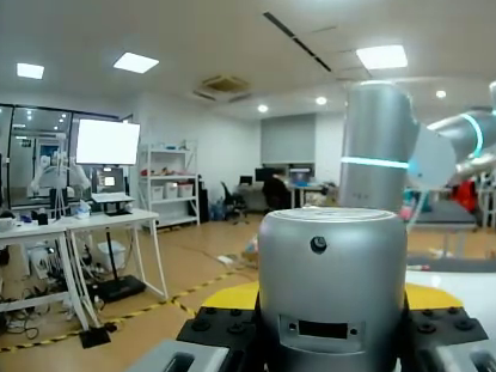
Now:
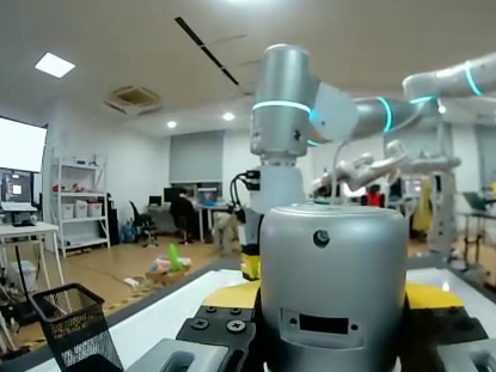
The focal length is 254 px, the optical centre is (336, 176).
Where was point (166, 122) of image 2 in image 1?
[257, 107]
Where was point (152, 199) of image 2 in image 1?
[243, 178]
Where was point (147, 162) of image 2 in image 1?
[238, 144]
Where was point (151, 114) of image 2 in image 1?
[241, 100]
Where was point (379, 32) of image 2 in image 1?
[469, 22]
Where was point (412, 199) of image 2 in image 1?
out of view
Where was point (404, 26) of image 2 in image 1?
[493, 16]
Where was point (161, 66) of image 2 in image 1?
[252, 56]
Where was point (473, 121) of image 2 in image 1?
out of view
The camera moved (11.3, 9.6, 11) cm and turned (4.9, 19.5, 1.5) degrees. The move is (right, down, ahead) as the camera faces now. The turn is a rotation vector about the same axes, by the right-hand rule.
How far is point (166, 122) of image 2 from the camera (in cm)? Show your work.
Same point in image 1: (257, 107)
Lens distortion: too large to triangulate
Depth ≈ 429.0 cm
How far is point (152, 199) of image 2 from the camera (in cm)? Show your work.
Same point in image 1: (243, 178)
Lens distortion: too large to triangulate
Depth ≈ 449.0 cm
